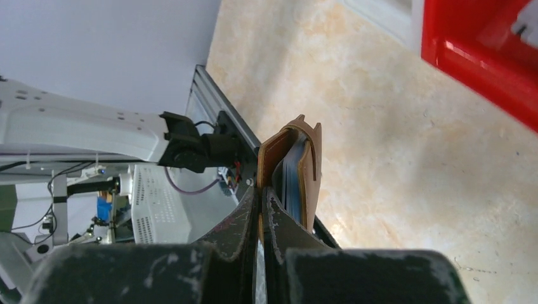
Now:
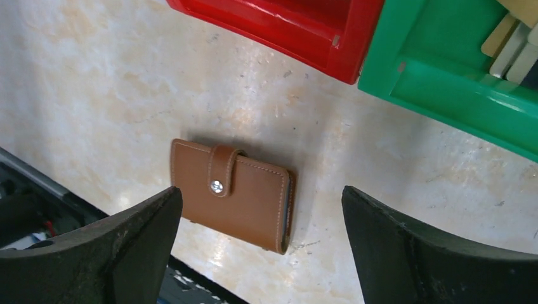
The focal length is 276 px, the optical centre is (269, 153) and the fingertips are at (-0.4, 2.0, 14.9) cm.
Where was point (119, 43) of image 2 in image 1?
[363, 44]
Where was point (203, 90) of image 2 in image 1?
[428, 97]
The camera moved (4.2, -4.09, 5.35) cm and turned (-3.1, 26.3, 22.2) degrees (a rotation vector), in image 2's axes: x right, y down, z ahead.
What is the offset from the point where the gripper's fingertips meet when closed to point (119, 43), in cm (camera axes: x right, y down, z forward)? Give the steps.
Same point in image 1: (363, 44)
Lens distortion: small
Corrected for the turn = (363, 44) rotated by (3.1, -26.3, -22.2) degrees = (185, 25)
Parallax in x = 185 - 119 = 66 px
Pixels from centre = 185 - 269 = -84 px
Depth = (focal length * move right - pixels from centre * move ahead) / parallax = (276 * 4.2 - (-84) * 5.35) / 66 = (1159.2 - (-449.4)) / 66 = 1608.6 / 66 = 24.4 cm
Right of the camera ~ -13.4 cm
Down from the camera ~ -9.9 cm
From the fingertips = (right, down, depth) - fingertips = (-13.4, -9.9, 24.4) - (-0.4, 2.0, 14.9) = (-13.0, -11.9, 9.5) cm
Between the fingers? no
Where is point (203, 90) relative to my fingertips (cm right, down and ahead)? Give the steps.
Same point in image 1: (428, 97)
Lens distortion: small
Corrected for the turn = (428, 97) rotated by (3.1, -26.3, -22.2) degrees = (260, 61)
Parallax in x = 260 - 203 = 57 px
Pixels from centre = 260 - 269 = -9 px
Depth = (focal length * move right - pixels from centre * move ahead) / parallax = (276 * 4.2 - (-9) * 5.35) / 57 = (1159.2 - (-48.15)) / 57 = 1207.35 / 57 = 21.2 cm
Right of the camera = (x - centre x) * depth / focal length = (203 - 269) * 21.2 / 276 = -5.1 cm
Down from the camera = (y - centre y) * depth / focal length = (90 - 153) * 21.2 / 276 = -4.8 cm
From the fingertips = (right, down, depth) - fingertips = (-5.1, -4.8, 21.2) - (-0.4, 2.0, 14.9) = (-4.7, -6.8, 6.3) cm
Between the fingers? no
